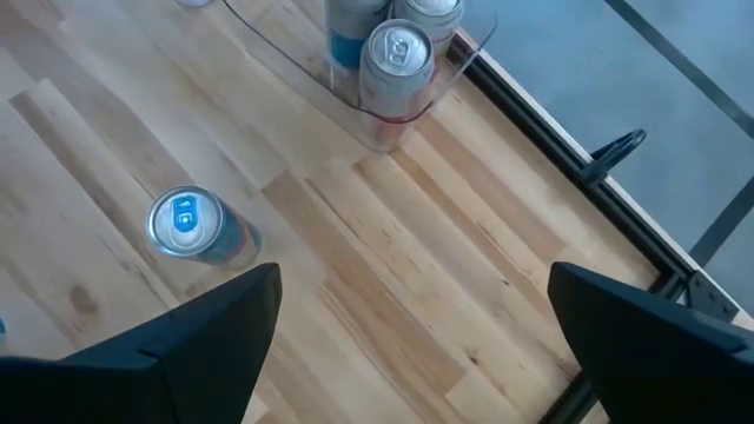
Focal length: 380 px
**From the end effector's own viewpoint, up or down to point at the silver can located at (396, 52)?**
up

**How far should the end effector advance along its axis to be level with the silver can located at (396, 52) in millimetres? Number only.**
250

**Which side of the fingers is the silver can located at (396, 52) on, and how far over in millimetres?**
1 left

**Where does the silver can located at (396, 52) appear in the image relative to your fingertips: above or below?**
above

